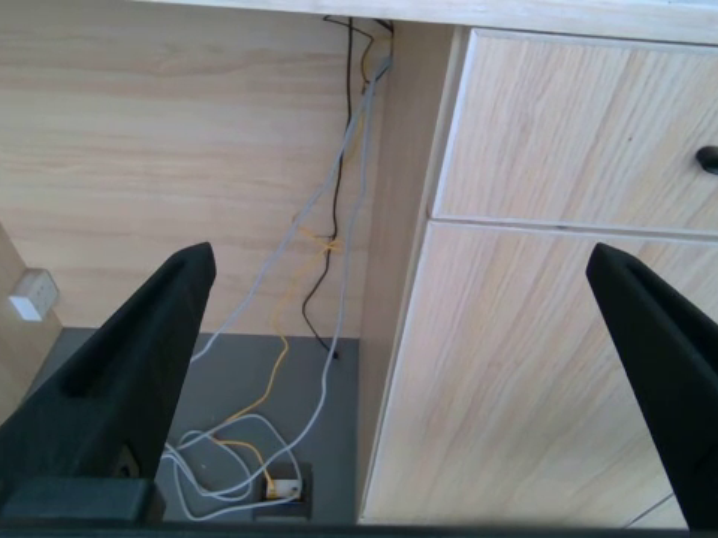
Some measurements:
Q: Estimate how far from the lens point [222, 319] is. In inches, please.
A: about 48.8 inches
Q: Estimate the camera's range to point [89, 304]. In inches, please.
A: about 47.9 inches
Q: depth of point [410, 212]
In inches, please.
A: about 14.7 inches
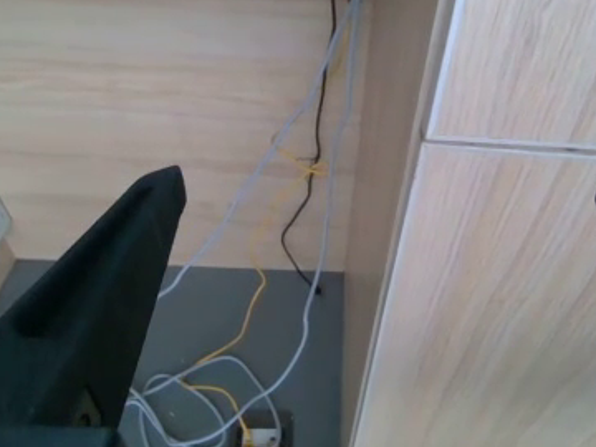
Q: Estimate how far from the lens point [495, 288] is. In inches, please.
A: about 16.3 inches
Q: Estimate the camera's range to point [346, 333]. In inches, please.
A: about 39.6 inches
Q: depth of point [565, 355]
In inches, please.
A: about 19.0 inches
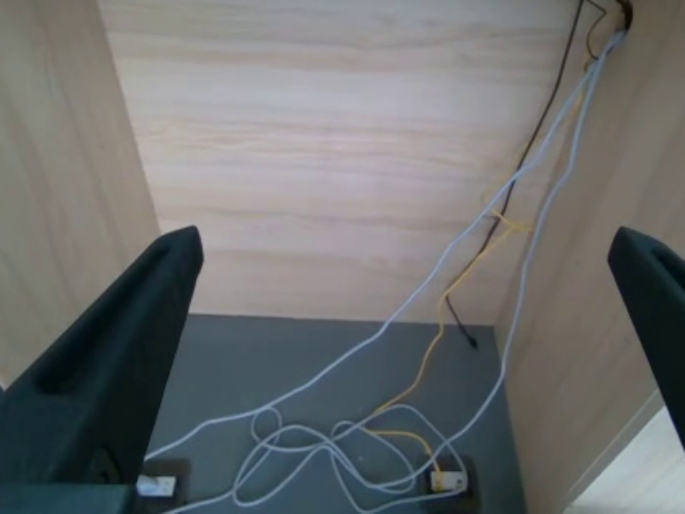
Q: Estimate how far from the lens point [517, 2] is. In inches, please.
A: about 31.4 inches
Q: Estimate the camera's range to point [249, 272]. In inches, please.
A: about 47.6 inches
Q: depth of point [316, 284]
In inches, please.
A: about 48.4 inches
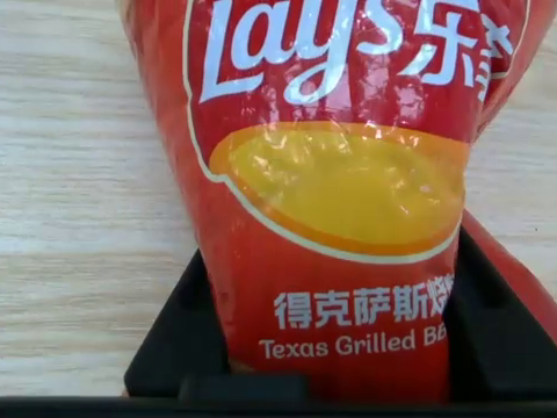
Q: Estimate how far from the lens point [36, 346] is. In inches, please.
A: about 5.7 inches
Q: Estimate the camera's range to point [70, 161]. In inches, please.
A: about 6.3 inches
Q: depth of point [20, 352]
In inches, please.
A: about 5.6 inches
